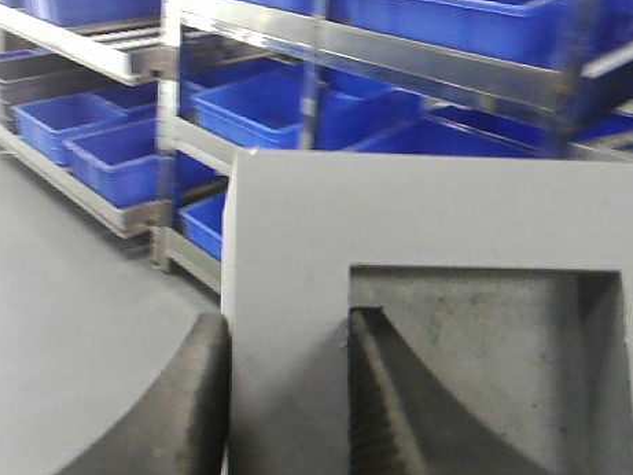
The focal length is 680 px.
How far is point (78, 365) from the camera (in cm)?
189.4
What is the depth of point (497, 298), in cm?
13.3
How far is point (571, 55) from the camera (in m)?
1.198
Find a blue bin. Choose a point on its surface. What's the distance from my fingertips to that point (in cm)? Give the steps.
Where the fingertips would meet: at (292, 355), depth ≈ 12.0 cm
Blue bin: at (54, 113), depth ≈ 296.4 cm
Ahead = object depth − fingertip depth = 296.4 − 12.0 = 284.4 cm
Right of the fingertips ≈ -103.1 cm
Down from the fingertips ≈ -34.8 cm
Straight-line distance = √(ahead² + right² + down²) = √(284.4² + (-103.1)² + (-34.8)²) = 304.5 cm
